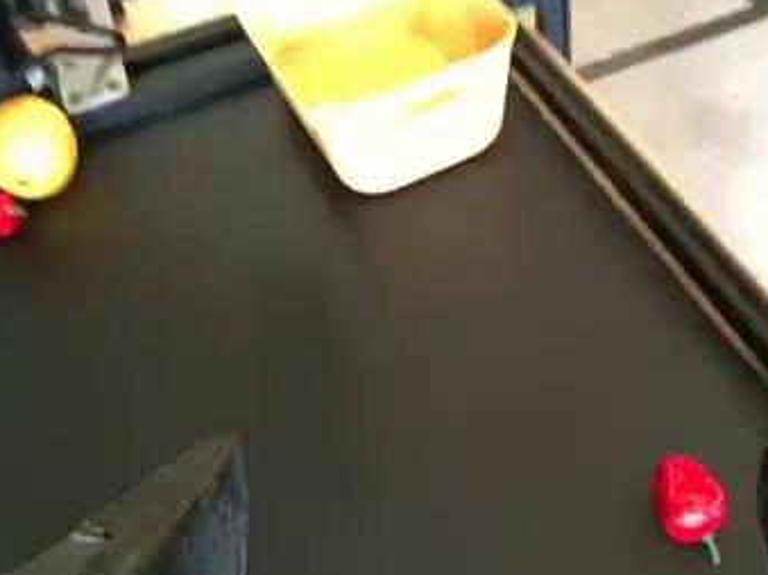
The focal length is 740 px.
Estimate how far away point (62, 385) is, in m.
0.430
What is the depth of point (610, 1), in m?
2.121
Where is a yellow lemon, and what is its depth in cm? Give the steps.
Location: (30, 141)
Edges: (28, 96), (28, 198)
Size in the image = 198 - 96 = 102 px
Real size ≈ 7.2 cm
Depth = focal length * real size / size in the image = 740 * 7.2 / 102 = 52.2 cm
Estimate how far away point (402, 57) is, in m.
0.577
